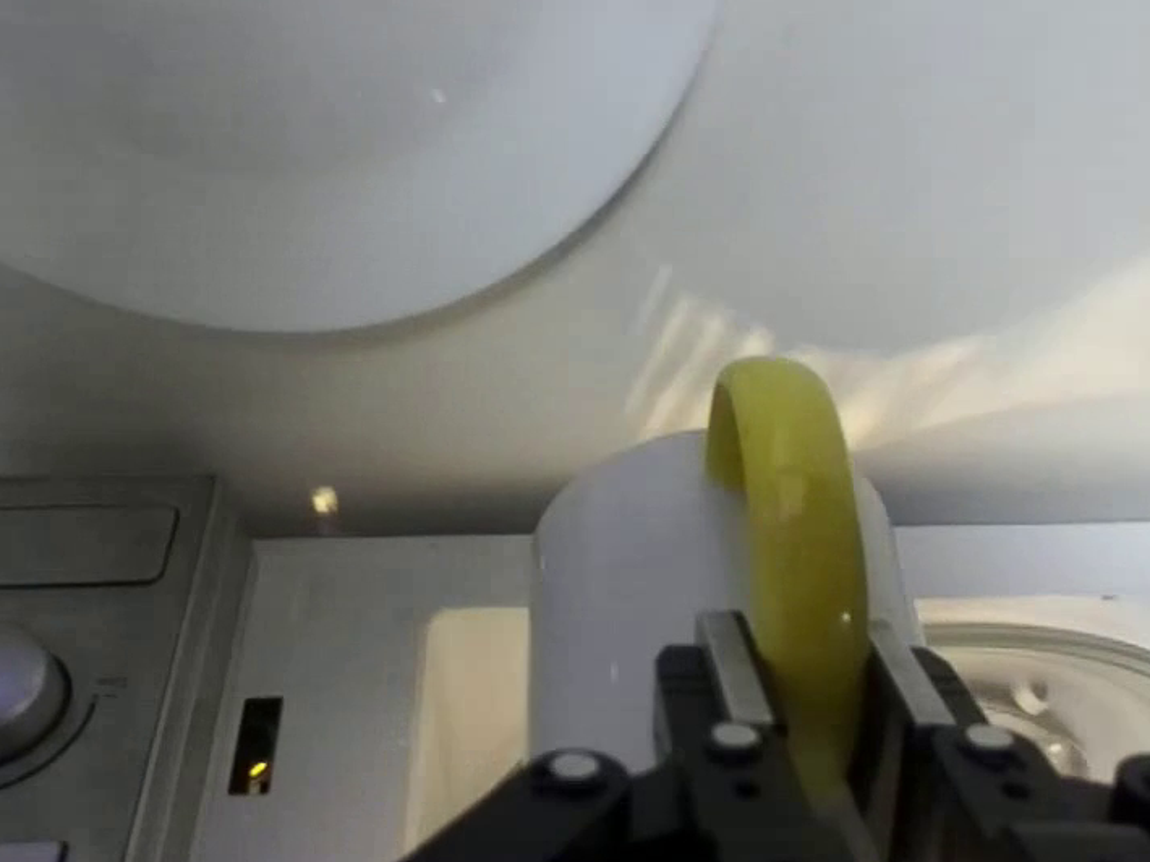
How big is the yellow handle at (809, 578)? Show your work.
Actual span ≈ 6.2 cm
Edge pixels: (750, 360), (854, 741)
Span in the image = √((854 − 750)² + (741 − 360)²) = 395 px
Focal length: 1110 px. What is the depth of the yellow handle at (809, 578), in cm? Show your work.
Distance from the camera = focal length × actual span ÷ span in the image = 1110 × 6.2 ÷ 395 = 17.4 cm
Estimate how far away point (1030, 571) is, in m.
0.317
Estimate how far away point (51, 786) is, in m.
0.235
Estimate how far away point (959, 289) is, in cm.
28.2
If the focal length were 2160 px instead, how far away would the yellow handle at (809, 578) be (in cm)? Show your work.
Distance from the camera = focal length × actual span ÷ span in the image = 2160 × 6.2 ÷ 395 = 33.9 cm
